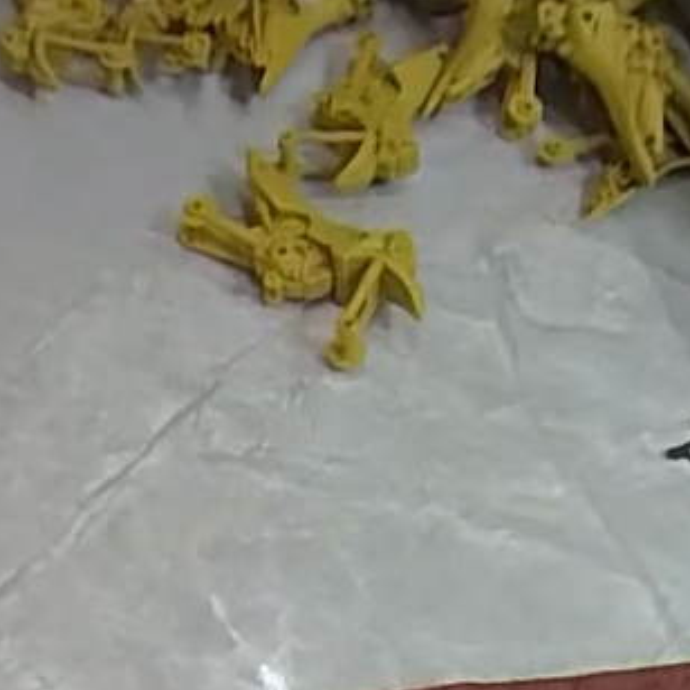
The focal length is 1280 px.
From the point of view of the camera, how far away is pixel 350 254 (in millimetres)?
483

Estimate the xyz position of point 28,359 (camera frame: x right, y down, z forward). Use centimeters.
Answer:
(-11.7, 0.5, 47.0)

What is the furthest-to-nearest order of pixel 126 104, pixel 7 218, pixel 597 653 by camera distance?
pixel 126 104 → pixel 7 218 → pixel 597 653

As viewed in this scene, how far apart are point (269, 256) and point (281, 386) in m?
0.055

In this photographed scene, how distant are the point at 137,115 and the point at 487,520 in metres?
0.272

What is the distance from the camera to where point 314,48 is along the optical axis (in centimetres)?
60.5

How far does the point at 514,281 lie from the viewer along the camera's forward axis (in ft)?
1.678

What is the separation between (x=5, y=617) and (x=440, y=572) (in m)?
0.140

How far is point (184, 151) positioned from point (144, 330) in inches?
5.05

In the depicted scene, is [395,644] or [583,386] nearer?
[395,644]

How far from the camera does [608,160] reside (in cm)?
55.5

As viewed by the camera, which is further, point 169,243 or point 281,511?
point 169,243

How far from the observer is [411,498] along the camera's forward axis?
43.6 cm

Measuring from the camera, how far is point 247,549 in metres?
0.419

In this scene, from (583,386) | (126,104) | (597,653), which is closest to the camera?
(597,653)

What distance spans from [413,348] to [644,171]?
0.443ft

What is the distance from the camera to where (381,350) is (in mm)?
480

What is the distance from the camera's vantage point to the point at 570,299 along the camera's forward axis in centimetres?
50.8

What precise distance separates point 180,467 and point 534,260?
0.170 m

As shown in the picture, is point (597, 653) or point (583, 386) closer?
point (597, 653)

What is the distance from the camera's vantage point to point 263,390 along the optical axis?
464 mm

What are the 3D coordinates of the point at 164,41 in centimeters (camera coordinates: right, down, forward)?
(-8.2, -13.7, 58.7)

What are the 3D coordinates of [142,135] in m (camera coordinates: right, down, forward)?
(-0.093, -0.096, 0.591)
